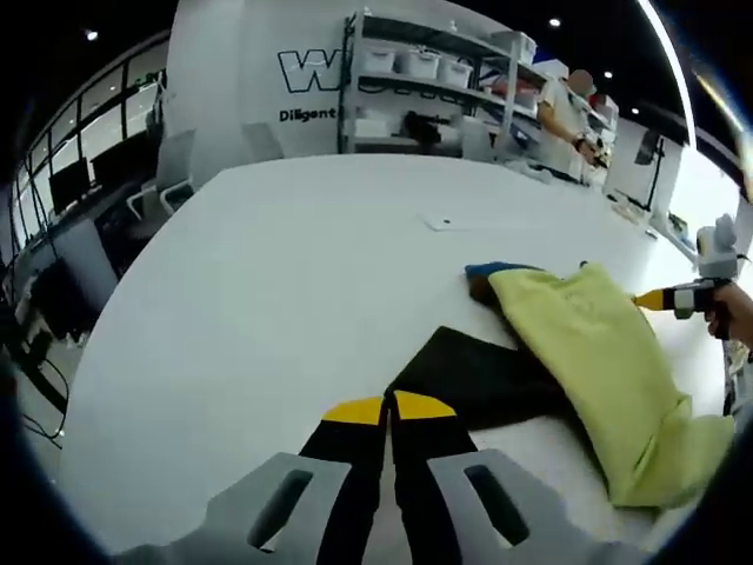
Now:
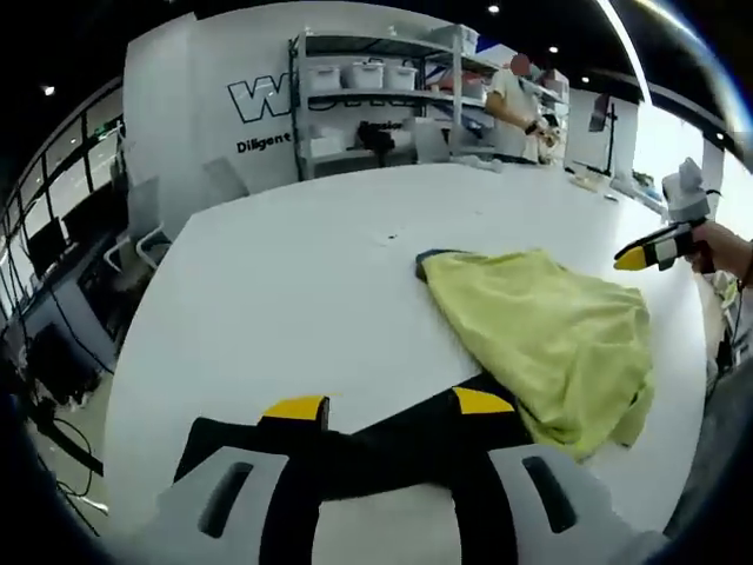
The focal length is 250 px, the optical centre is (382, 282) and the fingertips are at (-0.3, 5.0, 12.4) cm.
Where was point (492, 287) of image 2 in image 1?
[568, 314]
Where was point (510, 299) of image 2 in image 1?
[583, 327]
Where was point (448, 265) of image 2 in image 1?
[524, 286]
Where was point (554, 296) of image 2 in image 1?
[617, 327]
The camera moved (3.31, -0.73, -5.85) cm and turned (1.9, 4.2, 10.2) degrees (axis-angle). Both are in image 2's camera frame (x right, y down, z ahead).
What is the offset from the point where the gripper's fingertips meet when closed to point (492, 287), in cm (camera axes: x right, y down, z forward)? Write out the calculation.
In image 1: (568, 314)
Lens distortion: too large to triangulate
Depth by eye: about 25.6 cm
Right of the camera: about 12.1 cm
Down from the camera: about 0.6 cm
Offset = (right, down, depth) - fingertips = (12.1, 0.6, 25.6) - (-0.3, 5.0, 12.4) = (12.4, -4.4, 13.2) cm
Between the fingers? no
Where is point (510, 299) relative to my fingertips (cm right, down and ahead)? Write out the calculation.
In image 1: (583, 327)
Lens distortion: too large to triangulate
Depth by eye: about 23.7 cm
Right of the camera: about 13.3 cm
Down from the camera: about 1.8 cm
Offset = (right, down, depth) - fingertips = (13.3, 1.8, 23.7) - (-0.3, 5.0, 12.4) = (13.6, -3.2, 11.3) cm
Between the fingers? no
